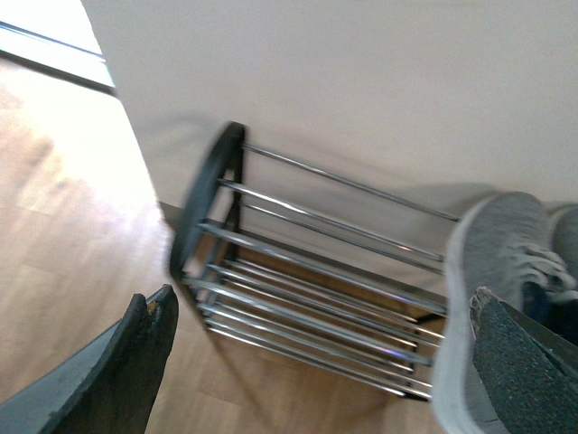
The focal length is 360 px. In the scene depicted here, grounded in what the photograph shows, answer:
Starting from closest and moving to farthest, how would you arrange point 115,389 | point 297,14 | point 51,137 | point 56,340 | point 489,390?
point 115,389
point 489,390
point 297,14
point 56,340
point 51,137

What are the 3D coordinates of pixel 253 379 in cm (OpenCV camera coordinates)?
(-7.3, 32.5, 74.2)

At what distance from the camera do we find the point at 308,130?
37.9cm

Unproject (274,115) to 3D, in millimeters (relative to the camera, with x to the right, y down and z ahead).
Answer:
(-15, -110, 374)

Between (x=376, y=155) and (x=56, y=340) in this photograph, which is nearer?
(x=376, y=155)

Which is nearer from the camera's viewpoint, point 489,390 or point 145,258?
point 489,390

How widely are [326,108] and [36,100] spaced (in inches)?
37.55

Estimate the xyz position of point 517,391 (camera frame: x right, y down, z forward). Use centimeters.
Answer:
(5.1, 3.8, 8.0)

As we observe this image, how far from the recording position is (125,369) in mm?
73

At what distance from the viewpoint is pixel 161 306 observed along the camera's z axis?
8.8 cm

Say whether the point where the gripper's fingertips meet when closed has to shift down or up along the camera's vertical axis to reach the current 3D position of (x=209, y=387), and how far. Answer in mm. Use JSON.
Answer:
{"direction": "down", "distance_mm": 313}

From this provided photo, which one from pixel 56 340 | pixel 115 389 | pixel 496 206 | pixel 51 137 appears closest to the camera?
pixel 115 389

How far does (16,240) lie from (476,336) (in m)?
0.944

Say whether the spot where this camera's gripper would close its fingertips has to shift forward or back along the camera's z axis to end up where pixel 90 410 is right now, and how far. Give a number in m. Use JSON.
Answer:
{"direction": "back", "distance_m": 0.039}

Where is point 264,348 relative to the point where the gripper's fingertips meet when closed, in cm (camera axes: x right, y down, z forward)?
(-6.1, 24.7, 66.1)

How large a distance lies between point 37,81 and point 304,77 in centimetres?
98.8

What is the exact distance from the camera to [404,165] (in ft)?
1.245

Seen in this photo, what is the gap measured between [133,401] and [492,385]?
8.5cm

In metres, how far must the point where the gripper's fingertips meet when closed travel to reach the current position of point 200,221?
0.282

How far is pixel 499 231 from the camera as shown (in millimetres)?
346

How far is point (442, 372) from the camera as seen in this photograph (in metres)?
0.317

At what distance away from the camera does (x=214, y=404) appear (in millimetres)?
714

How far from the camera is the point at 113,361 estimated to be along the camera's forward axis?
69 millimetres

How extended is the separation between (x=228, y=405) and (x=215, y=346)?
116 millimetres

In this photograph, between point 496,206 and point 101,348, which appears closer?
point 101,348

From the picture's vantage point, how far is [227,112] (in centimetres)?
39.3

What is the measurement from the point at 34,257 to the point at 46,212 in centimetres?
11.1
